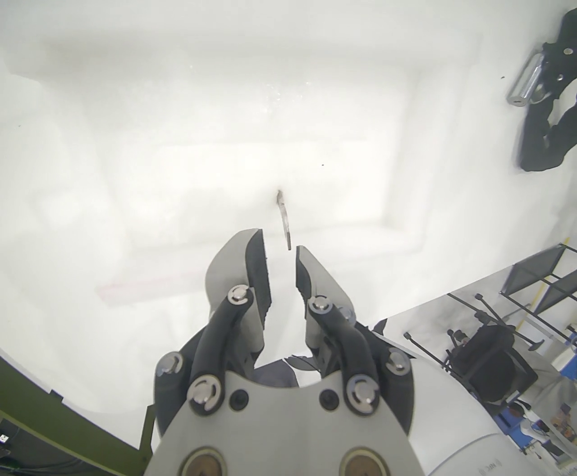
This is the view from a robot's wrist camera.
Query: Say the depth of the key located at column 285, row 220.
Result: about 0.184 m
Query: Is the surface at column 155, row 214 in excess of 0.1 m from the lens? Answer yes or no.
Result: yes
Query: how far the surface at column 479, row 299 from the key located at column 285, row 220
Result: about 2.548 m
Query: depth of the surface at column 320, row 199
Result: about 0.190 m
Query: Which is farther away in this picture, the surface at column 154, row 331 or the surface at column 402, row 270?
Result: the surface at column 402, row 270
